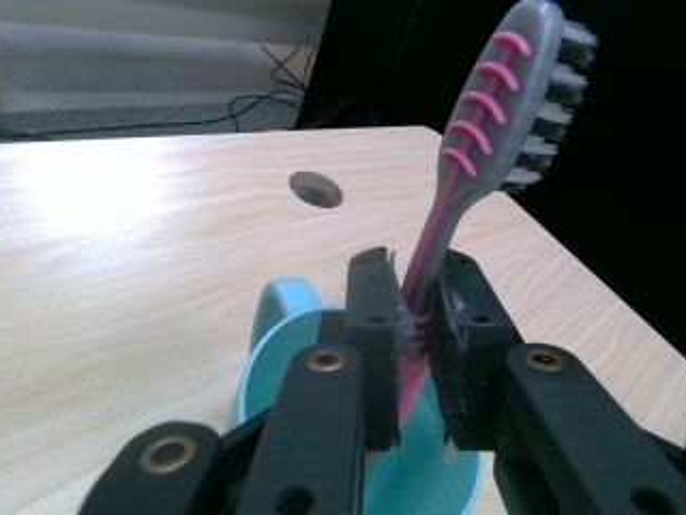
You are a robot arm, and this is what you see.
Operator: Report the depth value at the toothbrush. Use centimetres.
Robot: 8.4 centimetres
